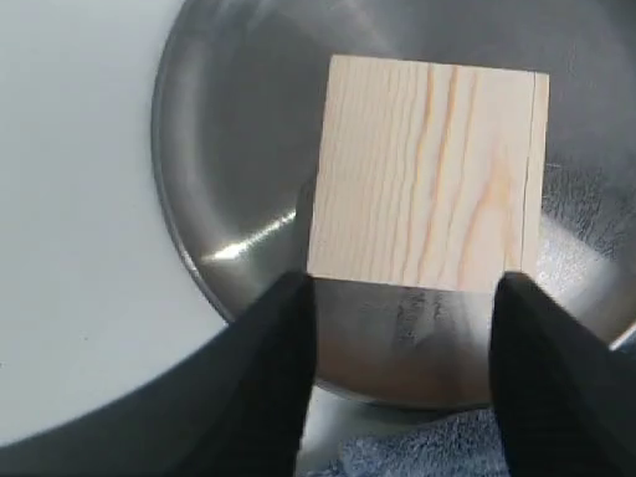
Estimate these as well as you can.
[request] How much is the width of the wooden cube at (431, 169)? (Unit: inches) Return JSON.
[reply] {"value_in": 3.0}
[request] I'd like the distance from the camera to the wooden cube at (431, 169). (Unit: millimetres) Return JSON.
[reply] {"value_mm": 213}
